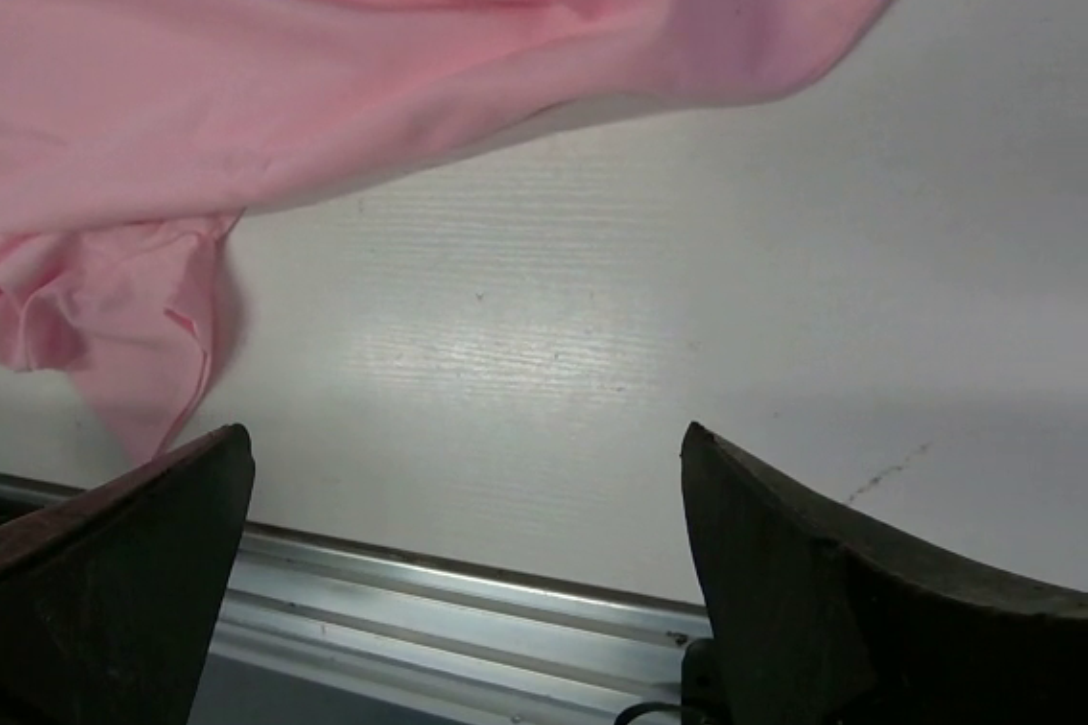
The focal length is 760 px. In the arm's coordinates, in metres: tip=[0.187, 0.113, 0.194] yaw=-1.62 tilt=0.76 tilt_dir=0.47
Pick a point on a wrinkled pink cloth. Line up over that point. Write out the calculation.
Wrinkled pink cloth: pixel (100, 75)
Where the gripper would land: (676, 302)
Offset right in the picture ~ -0.321 m
Offset up in the picture ~ 0.106 m
Picture right, in the arm's axes = (cos(yaw), sin(yaw)) = (cos(-1.62), sin(-1.62)) = (-0.049, -0.999)
Picture up, in the arm's axes = (-sin(yaw), cos(yaw)) = (0.999, -0.049)
Move = offset right * picture right + offset up * picture up = -0.321 * (-0.049, -0.999) + 0.106 * (0.999, -0.049) = (0.122, 0.315) m
Target = tip + move = (0.187, 0.113) + (0.122, 0.315) = (0.309, 0.428) m
Distance to move = sqrt(0.122**2 + 0.315**2) = 0.338 m
Lined up before the move (within 0.02 m)? 0.338 >= 0.02, so no
